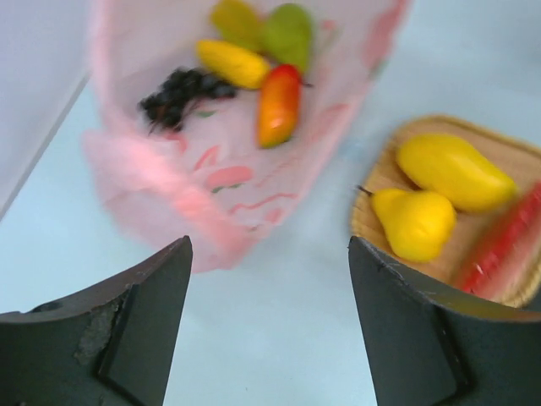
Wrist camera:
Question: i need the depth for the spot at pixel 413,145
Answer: about 35.7 cm

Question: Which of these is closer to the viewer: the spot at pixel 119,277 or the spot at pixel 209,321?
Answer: the spot at pixel 119,277

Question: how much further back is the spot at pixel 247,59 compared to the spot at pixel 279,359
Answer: about 6.4 cm

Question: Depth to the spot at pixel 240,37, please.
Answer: about 46.7 cm

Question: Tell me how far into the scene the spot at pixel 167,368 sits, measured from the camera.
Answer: about 11.8 cm

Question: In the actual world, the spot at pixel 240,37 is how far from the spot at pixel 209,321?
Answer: about 38.8 cm

